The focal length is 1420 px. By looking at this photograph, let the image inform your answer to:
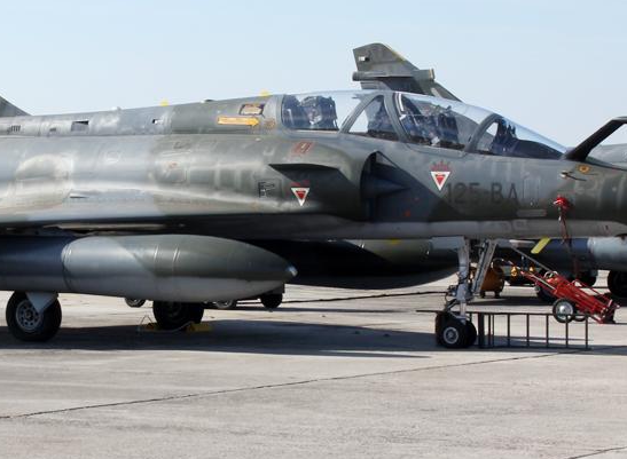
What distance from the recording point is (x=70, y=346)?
17113mm

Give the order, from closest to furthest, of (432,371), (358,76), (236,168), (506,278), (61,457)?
(61,457), (432,371), (236,168), (506,278), (358,76)

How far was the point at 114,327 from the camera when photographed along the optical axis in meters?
20.0

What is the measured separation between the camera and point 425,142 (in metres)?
16.4

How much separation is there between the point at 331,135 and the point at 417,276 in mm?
2712

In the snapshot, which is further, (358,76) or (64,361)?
(358,76)

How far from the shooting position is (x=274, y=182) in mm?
16532

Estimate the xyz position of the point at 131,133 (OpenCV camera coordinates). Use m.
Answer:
(-2.44, -1.29, 18.96)

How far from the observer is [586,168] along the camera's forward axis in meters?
15.6

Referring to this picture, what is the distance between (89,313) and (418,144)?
8598 mm

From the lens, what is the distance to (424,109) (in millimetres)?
16600

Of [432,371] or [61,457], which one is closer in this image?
[61,457]

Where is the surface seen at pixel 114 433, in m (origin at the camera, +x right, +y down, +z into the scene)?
(-1.37, 1.40, 9.77)

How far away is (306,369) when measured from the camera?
46.7 feet

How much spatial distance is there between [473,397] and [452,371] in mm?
2097

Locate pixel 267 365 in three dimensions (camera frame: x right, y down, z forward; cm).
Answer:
(-47, 140, 1458)

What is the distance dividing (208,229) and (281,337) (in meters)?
1.88

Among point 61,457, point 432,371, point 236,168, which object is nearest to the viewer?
point 61,457

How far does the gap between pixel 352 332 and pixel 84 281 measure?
439 cm

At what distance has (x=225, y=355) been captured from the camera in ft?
51.8

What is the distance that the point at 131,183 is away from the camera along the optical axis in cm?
1759

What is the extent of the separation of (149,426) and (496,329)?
10.9 m

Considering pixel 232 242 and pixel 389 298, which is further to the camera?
pixel 389 298
